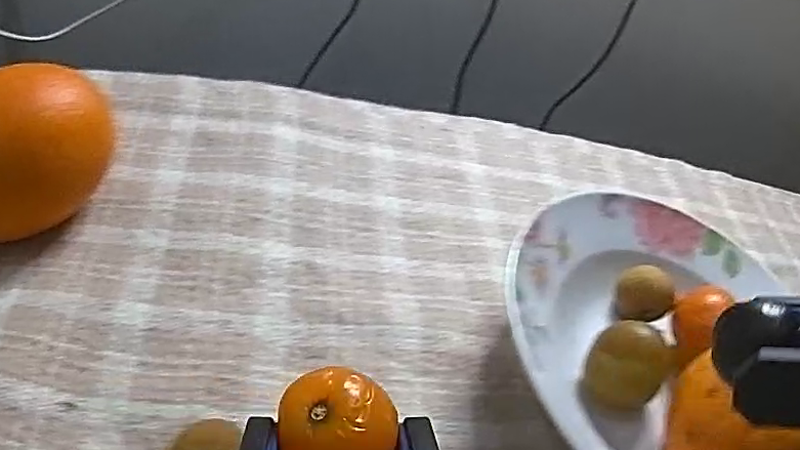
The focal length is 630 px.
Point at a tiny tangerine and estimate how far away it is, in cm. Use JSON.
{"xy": [337, 418], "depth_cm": 11.0}
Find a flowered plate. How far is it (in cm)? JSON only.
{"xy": [564, 266], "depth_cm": 24.2}
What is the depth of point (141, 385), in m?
0.191
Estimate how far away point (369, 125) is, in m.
0.322
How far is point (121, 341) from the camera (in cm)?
20.0
